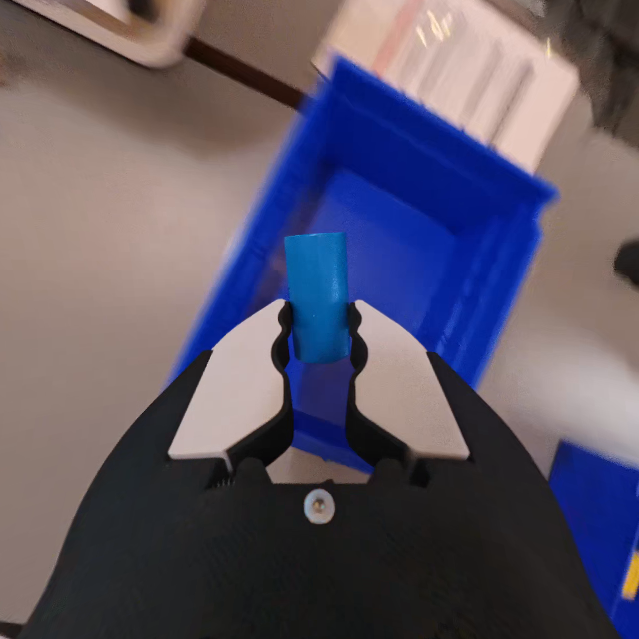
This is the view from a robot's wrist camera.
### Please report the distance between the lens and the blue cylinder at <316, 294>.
~12.2cm.

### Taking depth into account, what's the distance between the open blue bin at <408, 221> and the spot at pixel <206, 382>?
~29.2cm.

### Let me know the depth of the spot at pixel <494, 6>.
~31.3cm.

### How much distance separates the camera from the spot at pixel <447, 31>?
~30.5cm.

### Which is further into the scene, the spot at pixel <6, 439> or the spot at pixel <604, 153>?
The spot at pixel <604, 153>.

